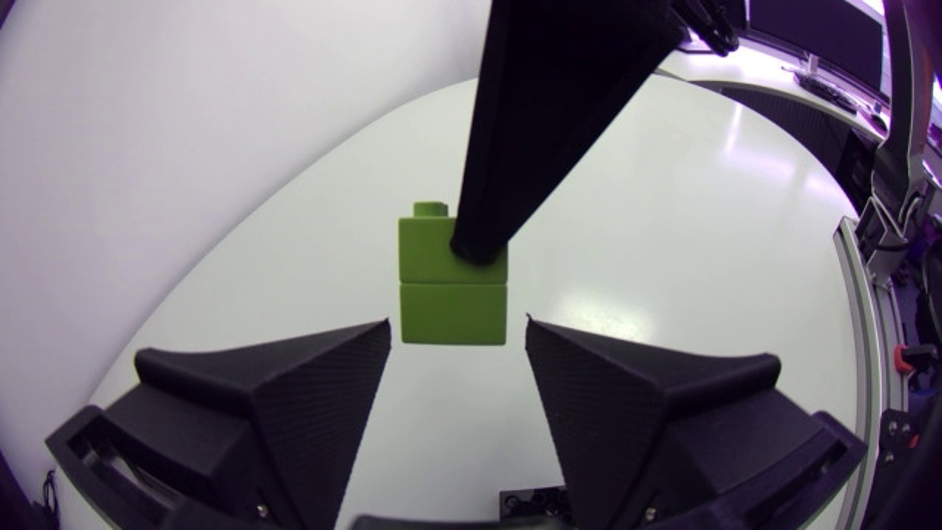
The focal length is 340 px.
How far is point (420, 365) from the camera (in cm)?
25.8
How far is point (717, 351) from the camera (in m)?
0.200
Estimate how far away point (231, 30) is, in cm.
37.6
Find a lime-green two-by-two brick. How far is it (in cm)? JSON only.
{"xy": [452, 292], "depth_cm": 9.6}
